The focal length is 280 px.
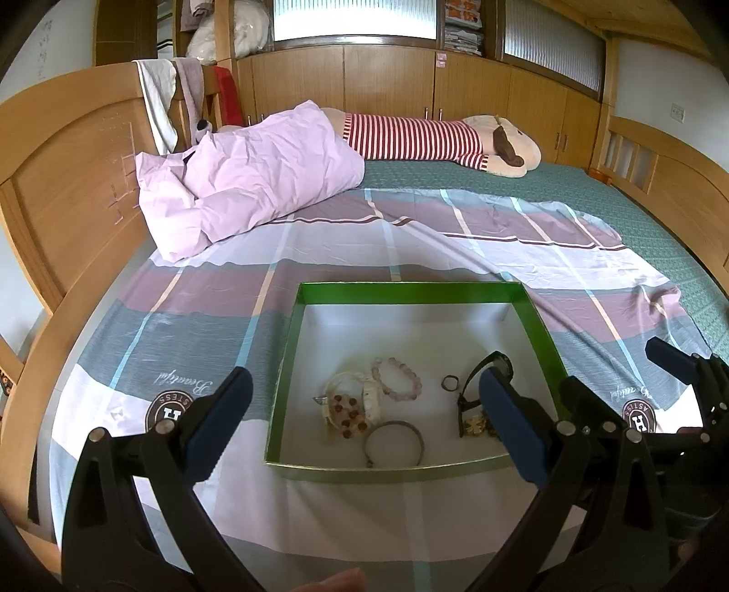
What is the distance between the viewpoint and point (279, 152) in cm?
56.3

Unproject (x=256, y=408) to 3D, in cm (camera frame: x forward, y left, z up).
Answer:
(26.9, 11.7, -12.8)

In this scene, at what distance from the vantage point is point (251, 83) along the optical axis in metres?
0.864

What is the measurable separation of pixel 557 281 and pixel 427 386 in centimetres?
33.5

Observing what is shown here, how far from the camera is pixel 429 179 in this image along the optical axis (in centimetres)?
78.4

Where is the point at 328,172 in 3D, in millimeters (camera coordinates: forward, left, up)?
(605, 84, 270)

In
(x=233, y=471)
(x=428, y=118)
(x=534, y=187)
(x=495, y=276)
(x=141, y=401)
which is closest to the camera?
(x=233, y=471)

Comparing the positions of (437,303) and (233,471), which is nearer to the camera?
(233,471)

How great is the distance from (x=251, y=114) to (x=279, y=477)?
125.6 centimetres

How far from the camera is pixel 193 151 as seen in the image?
54.9 centimetres

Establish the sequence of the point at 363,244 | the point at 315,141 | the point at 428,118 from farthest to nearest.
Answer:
the point at 428,118 > the point at 315,141 > the point at 363,244

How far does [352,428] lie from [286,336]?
10.6 centimetres

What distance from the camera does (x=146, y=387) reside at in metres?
0.269

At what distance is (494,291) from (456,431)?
0.568 feet

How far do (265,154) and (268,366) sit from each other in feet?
1.541

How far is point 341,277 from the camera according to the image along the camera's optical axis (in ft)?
1.424

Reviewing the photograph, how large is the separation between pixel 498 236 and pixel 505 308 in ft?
0.842

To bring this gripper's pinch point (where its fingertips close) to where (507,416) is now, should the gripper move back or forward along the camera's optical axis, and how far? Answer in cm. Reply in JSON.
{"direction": "back", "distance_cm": 5.0}

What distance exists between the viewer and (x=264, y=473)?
0.214 metres

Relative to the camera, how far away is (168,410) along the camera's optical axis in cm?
25.2

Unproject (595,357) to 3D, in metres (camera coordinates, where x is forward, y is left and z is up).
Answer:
(0.298, -0.337, -0.099)

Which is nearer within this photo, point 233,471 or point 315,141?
point 233,471

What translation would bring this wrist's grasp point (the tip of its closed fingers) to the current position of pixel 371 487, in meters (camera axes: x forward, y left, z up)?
(0.080, -0.006, -0.146)

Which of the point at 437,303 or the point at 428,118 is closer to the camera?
the point at 437,303

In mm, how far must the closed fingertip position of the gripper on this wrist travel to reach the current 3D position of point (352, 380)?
182

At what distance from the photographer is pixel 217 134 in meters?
0.510

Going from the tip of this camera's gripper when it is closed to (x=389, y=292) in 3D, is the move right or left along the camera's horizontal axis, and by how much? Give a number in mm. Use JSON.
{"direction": "right", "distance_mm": 28}
